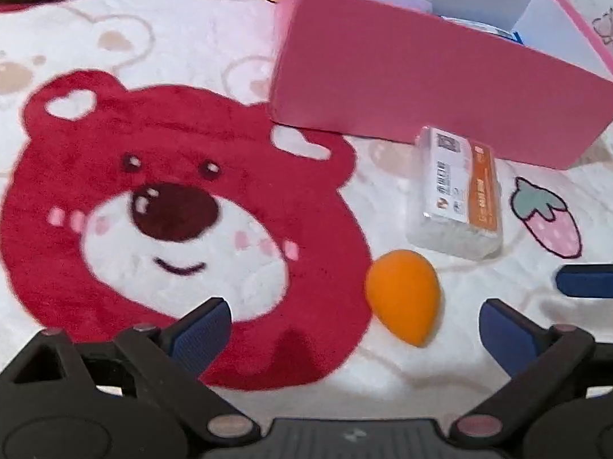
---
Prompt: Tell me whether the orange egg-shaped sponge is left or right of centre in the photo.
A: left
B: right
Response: B

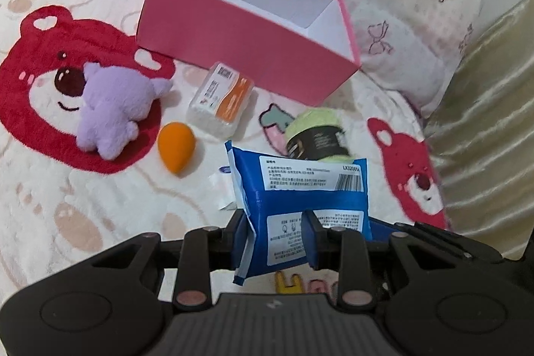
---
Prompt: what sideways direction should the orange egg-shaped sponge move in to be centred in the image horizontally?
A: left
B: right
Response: B

